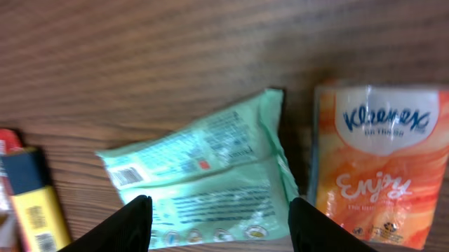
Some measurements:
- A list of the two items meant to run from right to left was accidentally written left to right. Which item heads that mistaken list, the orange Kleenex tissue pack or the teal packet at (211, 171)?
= the teal packet
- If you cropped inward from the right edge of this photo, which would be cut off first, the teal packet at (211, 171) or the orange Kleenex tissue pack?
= the orange Kleenex tissue pack
